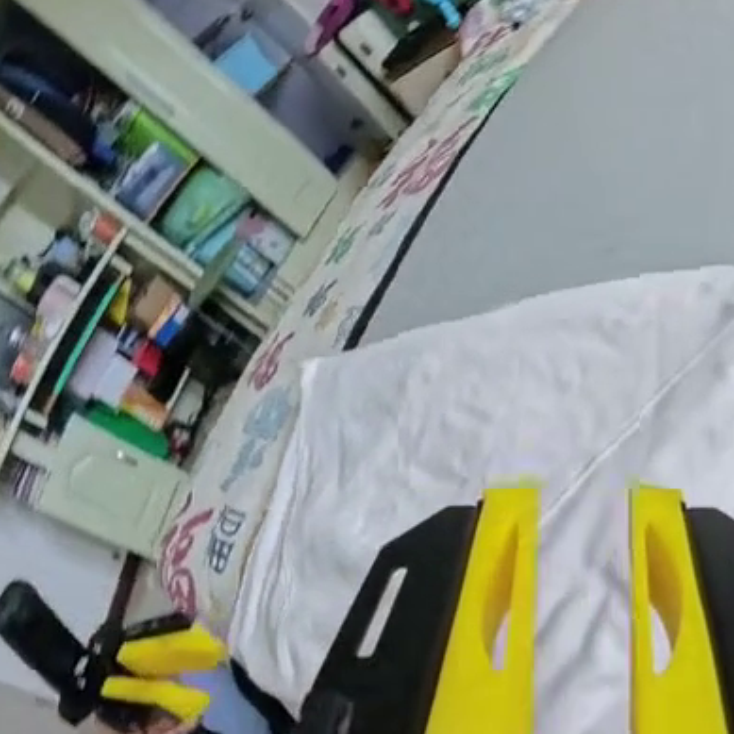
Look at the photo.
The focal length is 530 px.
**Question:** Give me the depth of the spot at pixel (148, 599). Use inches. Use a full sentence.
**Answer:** The depth of the spot at pixel (148, 599) is 120.4 inches.

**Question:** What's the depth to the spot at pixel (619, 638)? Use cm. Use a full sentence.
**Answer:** The spot at pixel (619, 638) has a depth from the camera of 25.5 centimetres.

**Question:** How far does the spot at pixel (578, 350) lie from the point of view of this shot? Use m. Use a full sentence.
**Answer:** The spot at pixel (578, 350) has a depth from the camera of 0.411 metres.

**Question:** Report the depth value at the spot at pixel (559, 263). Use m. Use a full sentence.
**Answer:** The spot at pixel (559, 263) is at a depth of 0.525 metres.

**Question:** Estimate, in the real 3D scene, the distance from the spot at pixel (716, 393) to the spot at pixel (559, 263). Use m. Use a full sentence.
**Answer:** The Euclidean distance from the spot at pixel (716, 393) to the spot at pixel (559, 263) measures 0.260 metres.

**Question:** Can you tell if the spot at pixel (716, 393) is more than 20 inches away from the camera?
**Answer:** No.

